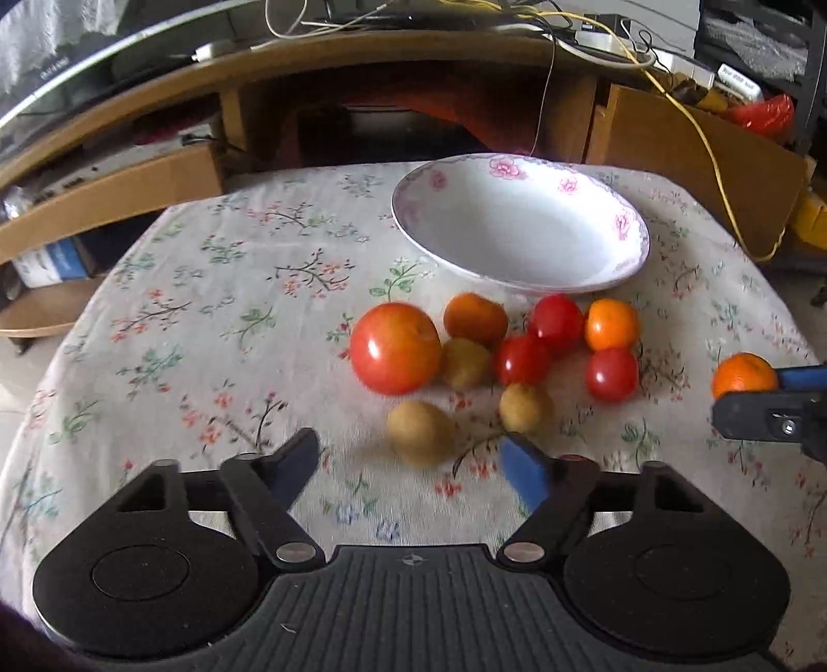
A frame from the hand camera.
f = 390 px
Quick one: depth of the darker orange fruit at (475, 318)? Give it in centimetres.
19.1 centimetres

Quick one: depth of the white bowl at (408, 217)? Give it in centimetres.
24.9 centimetres

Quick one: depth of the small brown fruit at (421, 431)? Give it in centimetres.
15.3 centimetres

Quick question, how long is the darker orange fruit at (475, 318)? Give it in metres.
0.034 metres

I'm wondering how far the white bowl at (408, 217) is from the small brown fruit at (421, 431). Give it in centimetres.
15.6 centimetres

